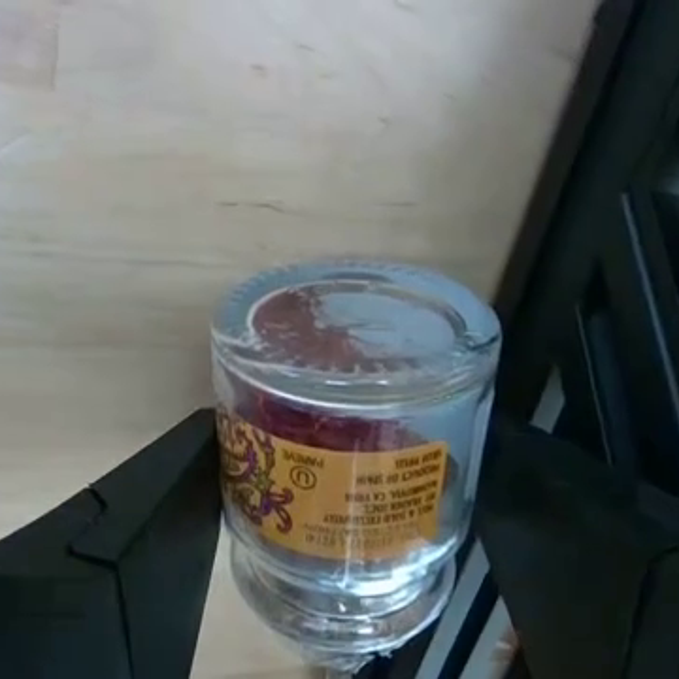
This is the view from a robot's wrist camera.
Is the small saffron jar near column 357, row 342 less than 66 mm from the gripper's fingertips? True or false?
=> true
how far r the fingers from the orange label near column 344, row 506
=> 0.034 m
